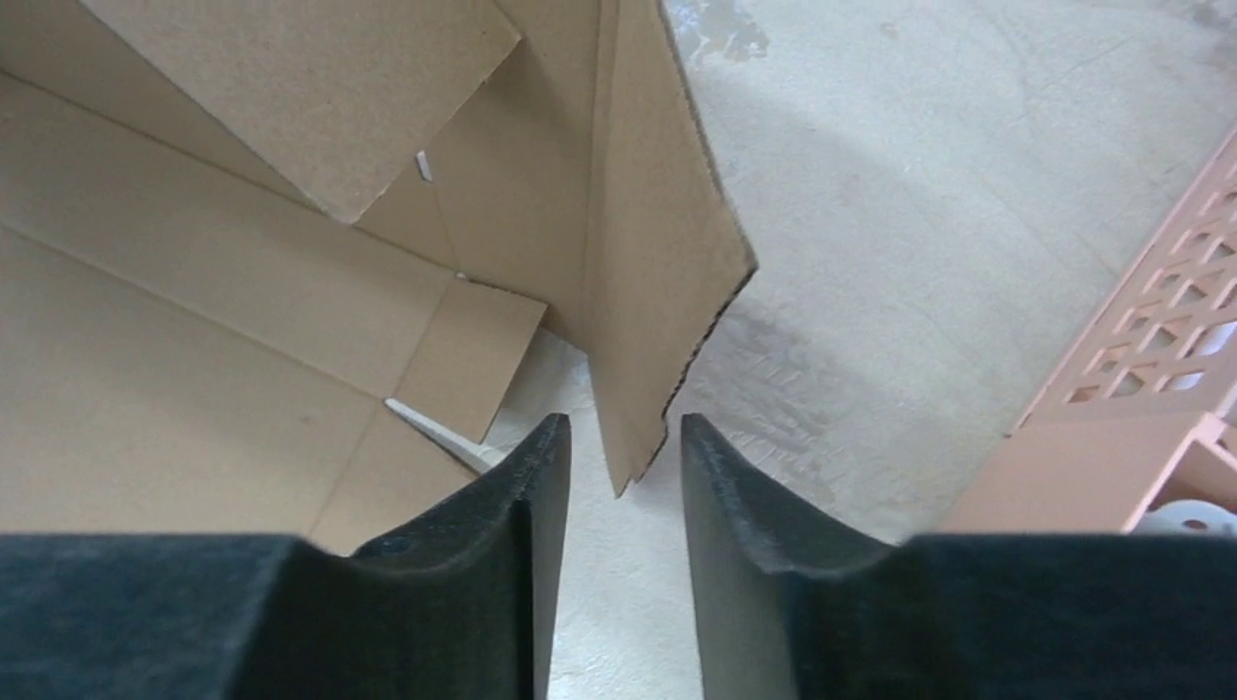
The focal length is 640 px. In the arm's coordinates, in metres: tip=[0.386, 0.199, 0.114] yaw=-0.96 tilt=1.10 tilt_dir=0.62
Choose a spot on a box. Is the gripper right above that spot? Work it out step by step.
Box: pixel (328, 188)
Where the gripper would land: (630, 452)
Error right in the image ~ -0.042 m
Error up in the image ~ 0.028 m
Image right, in the arm's axes = (cos(yaw), sin(yaw)) = (cos(-0.96), sin(-0.96)) = (0.574, -0.819)
Image up, in the arm's axes = (-sin(yaw), cos(yaw)) = (0.819, 0.574)
Move = error right * image right + error up * image up = -0.042 * (0.574, -0.819) + 0.028 * (0.819, 0.574) = (-0.001, 0.050) m
New position = tip + move = (0.386, 0.199) + (-0.001, 0.050) = (0.385, 0.249) m
Distance to move = sqrt((-0.001)**2 + 0.050**2) = 0.050 m
Lined up (within 0.02 m)? 0.050 >= 0.02, so no
